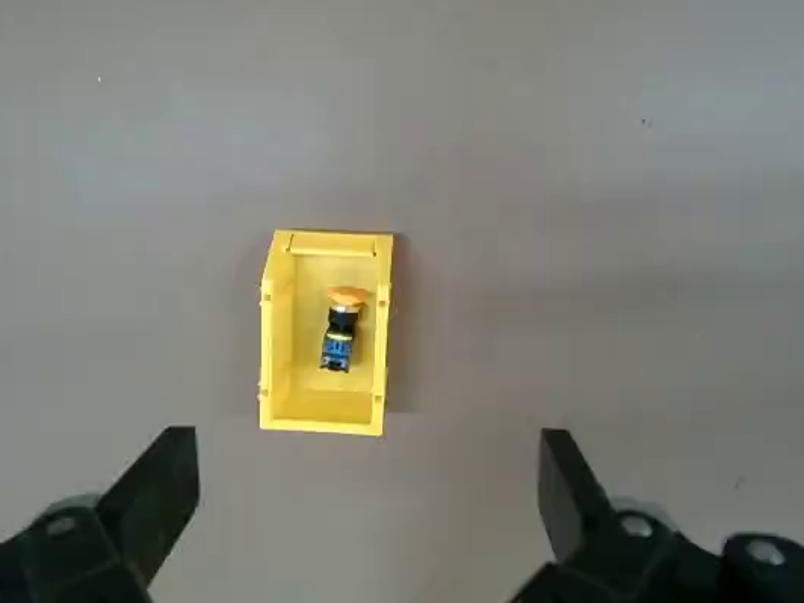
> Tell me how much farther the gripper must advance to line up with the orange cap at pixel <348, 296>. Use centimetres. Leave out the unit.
41
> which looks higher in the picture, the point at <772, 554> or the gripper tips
the gripper tips
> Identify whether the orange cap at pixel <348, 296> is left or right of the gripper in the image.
left
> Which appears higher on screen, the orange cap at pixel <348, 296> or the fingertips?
the orange cap at pixel <348, 296>
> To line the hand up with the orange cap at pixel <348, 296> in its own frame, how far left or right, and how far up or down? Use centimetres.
left 5, down 5
